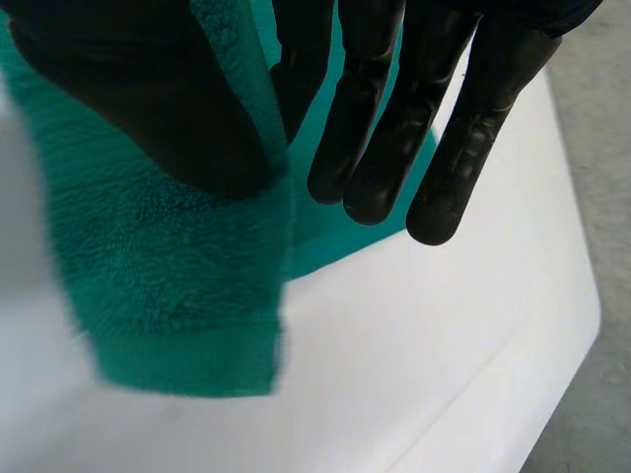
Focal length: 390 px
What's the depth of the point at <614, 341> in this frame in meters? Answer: 0.631 m
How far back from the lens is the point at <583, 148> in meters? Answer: 0.586 m
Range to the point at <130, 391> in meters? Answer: 0.174 m
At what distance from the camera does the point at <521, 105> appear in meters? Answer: 0.510 m
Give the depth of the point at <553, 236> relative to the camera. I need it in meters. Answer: 0.520 m
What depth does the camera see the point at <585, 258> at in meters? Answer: 0.601 m
